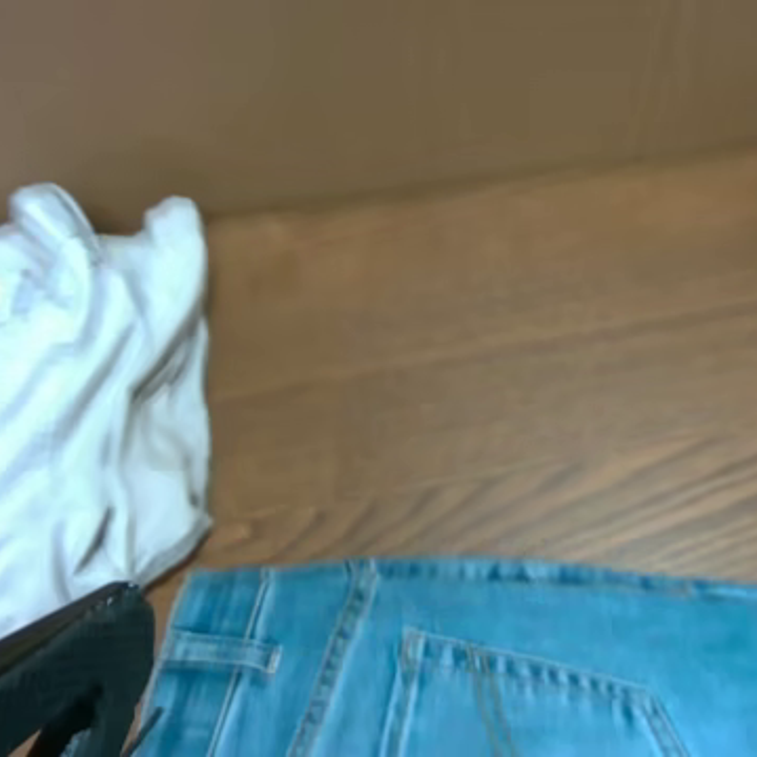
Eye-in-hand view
Image up/down needed from the gripper axis for the denim at (390, 659): Down.
Hand cam up/down from the tool axis for the pocket at (484, 701): Down.
fingertip approach distance the denim at (390, 659): 147 mm.
fingers to the pocket at (484, 701) forward along the gripper's pointing direction: 135 mm.
the denim at (390, 659) left-right relation to gripper: Left.
